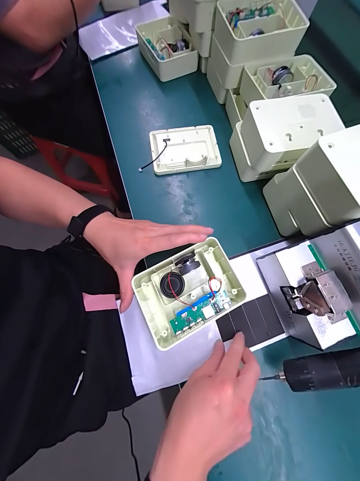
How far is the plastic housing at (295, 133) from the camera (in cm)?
34.4
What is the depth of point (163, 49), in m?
0.47
